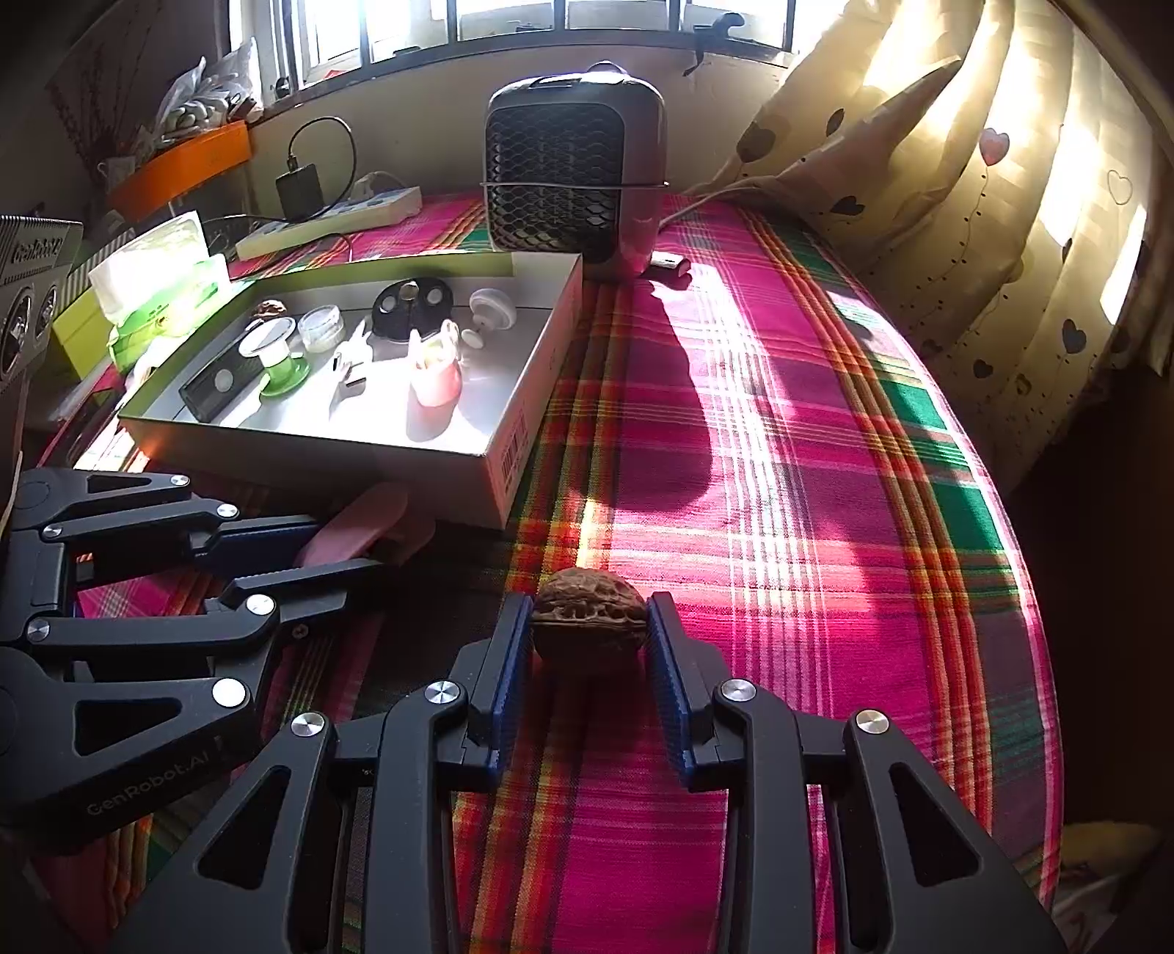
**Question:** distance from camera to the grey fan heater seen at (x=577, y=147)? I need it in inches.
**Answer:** 7.5 inches.

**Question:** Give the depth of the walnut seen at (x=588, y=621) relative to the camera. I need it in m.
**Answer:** 0.104 metres.

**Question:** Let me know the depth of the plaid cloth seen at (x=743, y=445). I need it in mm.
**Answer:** 170 millimetres.

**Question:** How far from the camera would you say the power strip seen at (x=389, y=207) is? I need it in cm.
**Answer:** 36.5 centimetres.

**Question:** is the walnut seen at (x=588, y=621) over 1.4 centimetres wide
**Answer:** Yep.

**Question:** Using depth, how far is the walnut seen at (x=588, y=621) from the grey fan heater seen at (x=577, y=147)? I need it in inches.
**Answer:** 9.1 inches.

